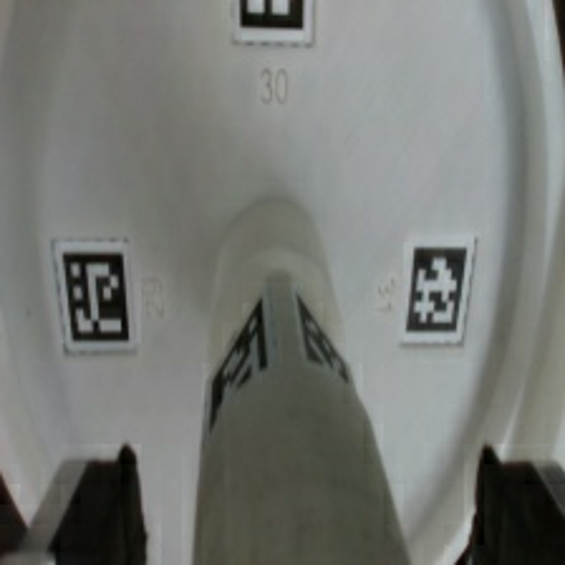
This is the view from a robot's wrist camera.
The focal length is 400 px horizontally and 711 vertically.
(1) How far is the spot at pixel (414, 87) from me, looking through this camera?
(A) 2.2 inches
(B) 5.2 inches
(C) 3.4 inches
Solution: (B) 5.2 inches
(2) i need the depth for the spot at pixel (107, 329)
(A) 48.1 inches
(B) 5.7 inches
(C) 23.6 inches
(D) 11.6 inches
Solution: (B) 5.7 inches
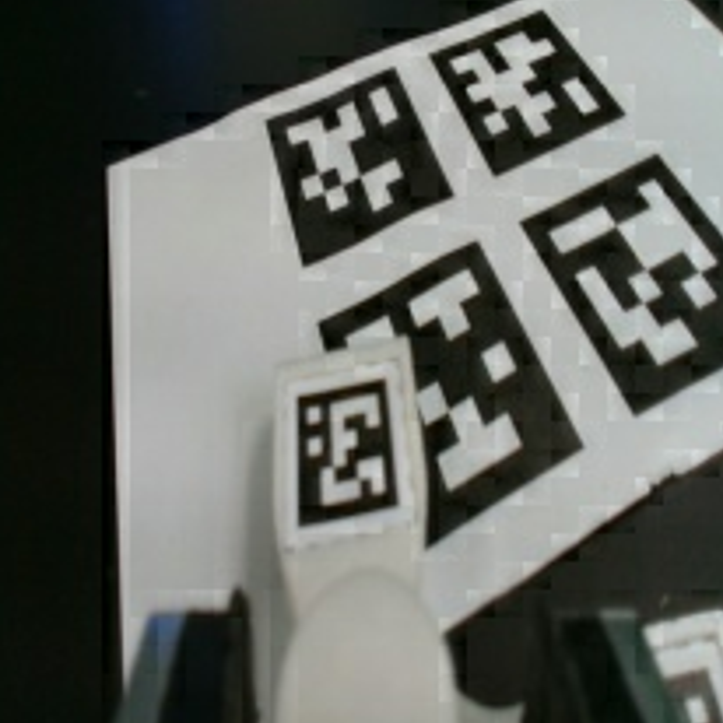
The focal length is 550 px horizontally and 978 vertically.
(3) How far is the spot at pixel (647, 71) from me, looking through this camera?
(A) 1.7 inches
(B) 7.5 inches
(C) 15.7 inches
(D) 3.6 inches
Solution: (B) 7.5 inches
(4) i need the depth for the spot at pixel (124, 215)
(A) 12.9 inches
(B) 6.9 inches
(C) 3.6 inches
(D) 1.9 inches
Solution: (B) 6.9 inches
